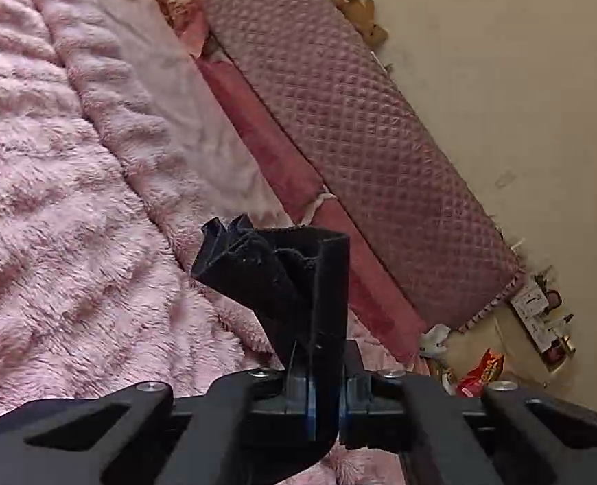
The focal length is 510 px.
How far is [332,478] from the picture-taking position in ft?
2.327

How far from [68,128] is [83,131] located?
0.035 m

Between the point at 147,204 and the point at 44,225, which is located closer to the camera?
the point at 44,225

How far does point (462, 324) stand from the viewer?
76.93 inches

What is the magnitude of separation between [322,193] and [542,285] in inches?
41.14

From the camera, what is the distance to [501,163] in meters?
2.098

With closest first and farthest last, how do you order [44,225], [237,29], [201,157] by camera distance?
[44,225] → [201,157] → [237,29]

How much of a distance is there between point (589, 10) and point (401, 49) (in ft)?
3.029

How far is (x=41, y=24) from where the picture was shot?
0.768 meters

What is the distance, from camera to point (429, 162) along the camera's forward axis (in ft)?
6.349

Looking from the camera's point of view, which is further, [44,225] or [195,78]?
[195,78]

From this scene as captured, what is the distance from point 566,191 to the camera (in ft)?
6.761

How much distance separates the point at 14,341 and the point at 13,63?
44.9 centimetres

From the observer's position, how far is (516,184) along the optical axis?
6.884 ft

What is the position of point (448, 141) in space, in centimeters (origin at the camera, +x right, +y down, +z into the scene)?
(64.6, -43.6, 212.7)

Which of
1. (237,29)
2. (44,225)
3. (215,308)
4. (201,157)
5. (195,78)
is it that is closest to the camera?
(44,225)

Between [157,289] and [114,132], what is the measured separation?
0.286 meters

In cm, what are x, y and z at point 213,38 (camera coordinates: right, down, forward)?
(-34.0, -79.6, 188.2)

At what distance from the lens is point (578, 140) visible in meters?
2.014

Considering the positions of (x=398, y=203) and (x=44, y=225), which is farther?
(x=398, y=203)

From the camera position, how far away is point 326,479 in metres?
0.689

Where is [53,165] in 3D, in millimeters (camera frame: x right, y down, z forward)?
(-317, -97, 606)

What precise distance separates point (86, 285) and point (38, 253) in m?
0.066
